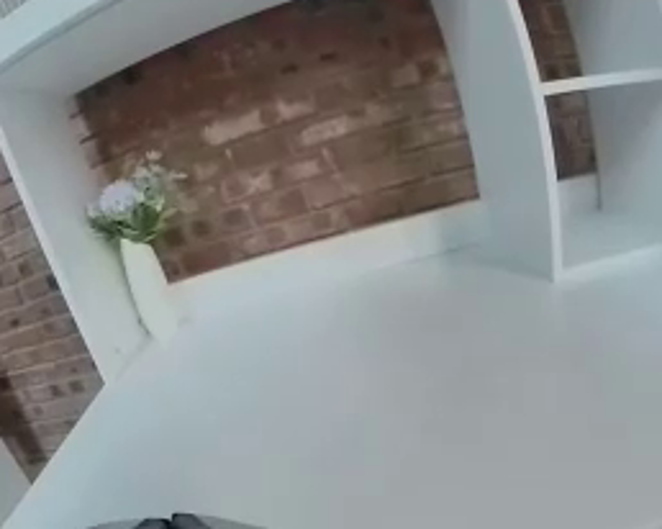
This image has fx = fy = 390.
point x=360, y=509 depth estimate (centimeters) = 27.0
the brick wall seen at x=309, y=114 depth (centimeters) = 74.2
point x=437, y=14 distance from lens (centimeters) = 65.2
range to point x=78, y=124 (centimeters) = 66.4
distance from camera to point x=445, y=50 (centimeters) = 75.4
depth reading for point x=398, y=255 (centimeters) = 76.3
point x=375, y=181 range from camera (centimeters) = 79.4
